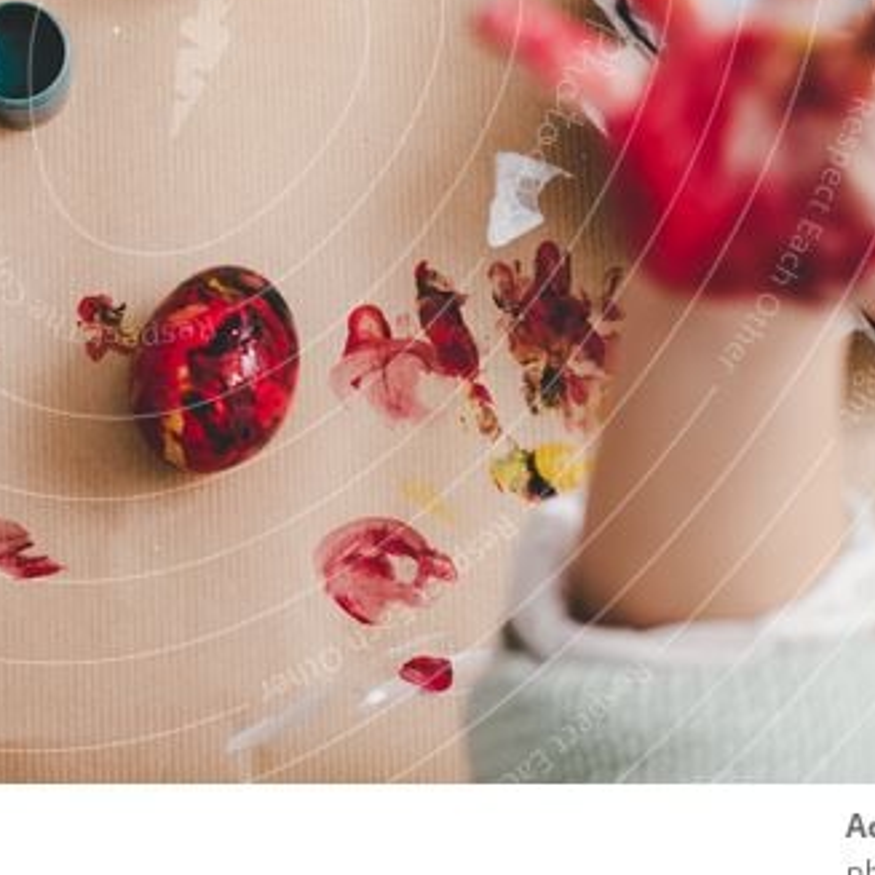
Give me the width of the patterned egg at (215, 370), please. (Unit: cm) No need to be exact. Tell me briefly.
Maybe 4 centimeters.

